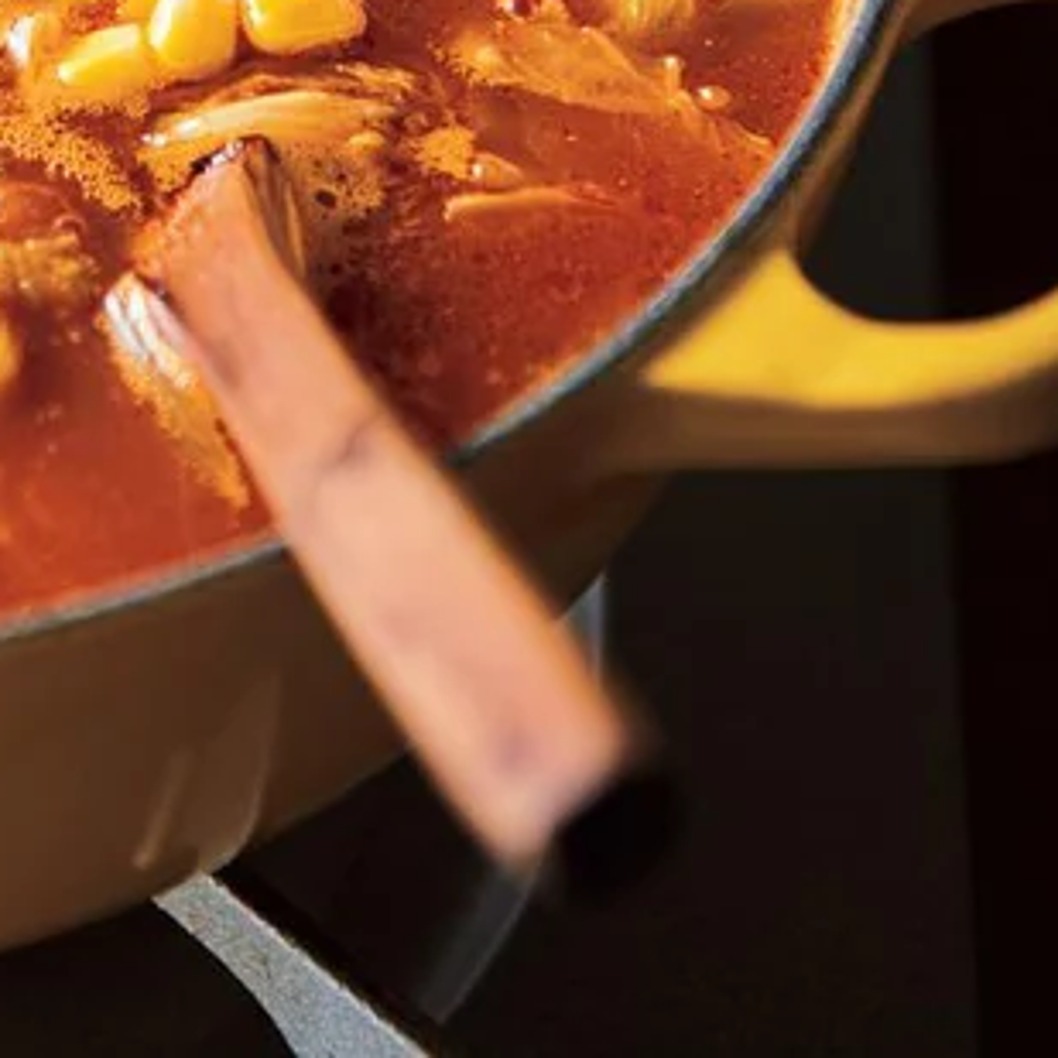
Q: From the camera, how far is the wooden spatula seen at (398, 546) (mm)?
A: around 370mm
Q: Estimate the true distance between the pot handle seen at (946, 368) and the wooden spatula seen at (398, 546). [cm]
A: around 5.5cm
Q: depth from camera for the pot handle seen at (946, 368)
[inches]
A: around 15.4in
